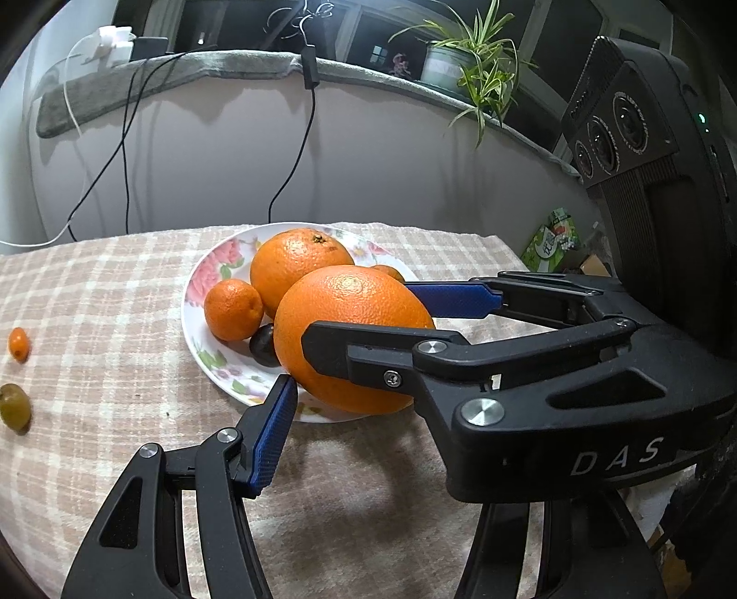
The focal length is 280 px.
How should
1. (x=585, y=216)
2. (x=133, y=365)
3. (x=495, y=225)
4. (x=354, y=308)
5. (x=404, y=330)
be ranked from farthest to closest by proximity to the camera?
1. (x=585, y=216)
2. (x=495, y=225)
3. (x=133, y=365)
4. (x=354, y=308)
5. (x=404, y=330)

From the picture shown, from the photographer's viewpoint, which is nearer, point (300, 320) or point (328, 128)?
point (300, 320)

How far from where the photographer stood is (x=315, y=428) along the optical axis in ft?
0.517

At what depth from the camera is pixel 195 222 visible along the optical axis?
0.395 metres

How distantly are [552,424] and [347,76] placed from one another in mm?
438

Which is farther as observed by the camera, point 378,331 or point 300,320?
point 300,320

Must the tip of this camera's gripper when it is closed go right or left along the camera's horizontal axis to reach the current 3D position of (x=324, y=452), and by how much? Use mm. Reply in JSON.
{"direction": "left", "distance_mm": 22}

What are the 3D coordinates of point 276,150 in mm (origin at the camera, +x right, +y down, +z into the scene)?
(-131, -232, 364)

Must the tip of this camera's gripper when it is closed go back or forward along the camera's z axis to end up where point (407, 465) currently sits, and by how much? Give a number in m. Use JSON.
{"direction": "forward", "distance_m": 0.020}

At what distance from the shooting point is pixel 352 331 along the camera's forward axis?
85 millimetres

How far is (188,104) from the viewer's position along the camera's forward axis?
0.256 m

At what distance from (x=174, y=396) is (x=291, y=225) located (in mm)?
171

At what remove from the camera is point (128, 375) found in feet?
0.449

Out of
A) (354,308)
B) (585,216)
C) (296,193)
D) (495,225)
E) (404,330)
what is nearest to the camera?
(404,330)

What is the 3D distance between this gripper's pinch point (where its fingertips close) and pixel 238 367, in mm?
73

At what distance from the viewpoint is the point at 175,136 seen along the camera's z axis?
28.1 cm

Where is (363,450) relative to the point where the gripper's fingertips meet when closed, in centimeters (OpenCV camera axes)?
(0.0, 5.1, 2.2)

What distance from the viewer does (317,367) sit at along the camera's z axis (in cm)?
9.6

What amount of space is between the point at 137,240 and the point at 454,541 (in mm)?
368

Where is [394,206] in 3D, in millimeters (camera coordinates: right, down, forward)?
(58, -190, 513)

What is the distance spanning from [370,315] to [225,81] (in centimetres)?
38.4

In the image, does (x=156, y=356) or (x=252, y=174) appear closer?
(x=156, y=356)

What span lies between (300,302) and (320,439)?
3.57 inches

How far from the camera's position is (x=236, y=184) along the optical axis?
38.0cm

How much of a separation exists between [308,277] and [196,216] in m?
0.389

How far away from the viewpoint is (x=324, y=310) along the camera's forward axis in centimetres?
10.6

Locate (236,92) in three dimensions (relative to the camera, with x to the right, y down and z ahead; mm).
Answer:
(-172, -289, 273)
